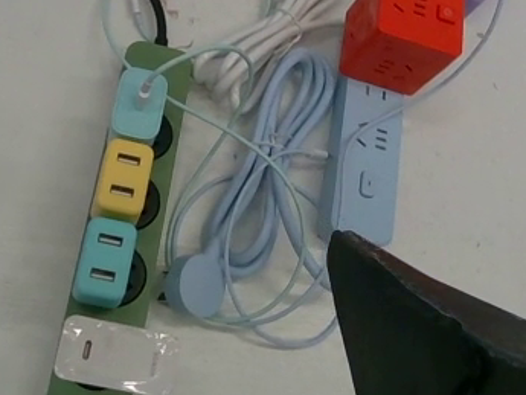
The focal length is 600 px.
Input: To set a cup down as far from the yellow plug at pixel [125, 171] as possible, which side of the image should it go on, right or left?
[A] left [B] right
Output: B
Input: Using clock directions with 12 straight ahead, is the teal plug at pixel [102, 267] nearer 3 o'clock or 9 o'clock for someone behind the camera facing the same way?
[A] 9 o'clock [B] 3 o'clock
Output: A
